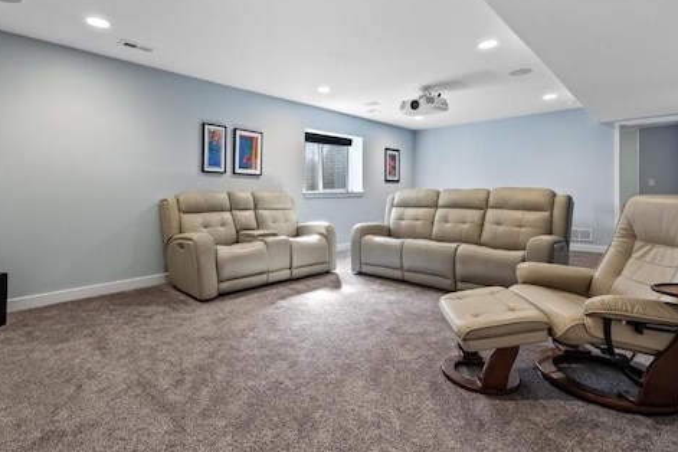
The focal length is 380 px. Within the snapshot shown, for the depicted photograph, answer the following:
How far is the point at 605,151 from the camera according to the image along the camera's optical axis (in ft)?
20.4

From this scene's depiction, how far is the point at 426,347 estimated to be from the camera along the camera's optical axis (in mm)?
2578

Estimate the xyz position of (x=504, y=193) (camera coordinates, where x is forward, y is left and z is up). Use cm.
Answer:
(427, -178, 37)

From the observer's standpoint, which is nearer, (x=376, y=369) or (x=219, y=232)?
(x=376, y=369)

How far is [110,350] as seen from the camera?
2.39 meters

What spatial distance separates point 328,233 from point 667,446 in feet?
11.2

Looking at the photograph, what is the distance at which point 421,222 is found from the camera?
4703mm

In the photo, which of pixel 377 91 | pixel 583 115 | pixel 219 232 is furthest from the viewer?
pixel 583 115

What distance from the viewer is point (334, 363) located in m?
2.31

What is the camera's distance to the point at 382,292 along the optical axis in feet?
12.8

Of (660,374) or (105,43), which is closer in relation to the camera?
(660,374)

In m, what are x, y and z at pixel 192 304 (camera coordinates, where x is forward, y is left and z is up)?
(3.39, 1.32, -0.69)

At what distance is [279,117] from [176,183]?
1.80 m

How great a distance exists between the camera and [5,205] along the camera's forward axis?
2.98 metres

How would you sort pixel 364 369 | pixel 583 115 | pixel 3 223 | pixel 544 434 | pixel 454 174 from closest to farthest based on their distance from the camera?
1. pixel 544 434
2. pixel 364 369
3. pixel 3 223
4. pixel 583 115
5. pixel 454 174

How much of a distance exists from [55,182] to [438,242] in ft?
12.6

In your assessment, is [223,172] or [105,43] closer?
[105,43]

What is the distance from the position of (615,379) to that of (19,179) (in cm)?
442

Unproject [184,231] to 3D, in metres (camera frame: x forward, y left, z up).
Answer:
(3.93, 1.63, -0.04)

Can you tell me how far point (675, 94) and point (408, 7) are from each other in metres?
3.63

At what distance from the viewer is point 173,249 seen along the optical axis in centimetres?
377

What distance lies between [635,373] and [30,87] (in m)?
4.71

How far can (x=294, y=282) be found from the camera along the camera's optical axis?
422 centimetres
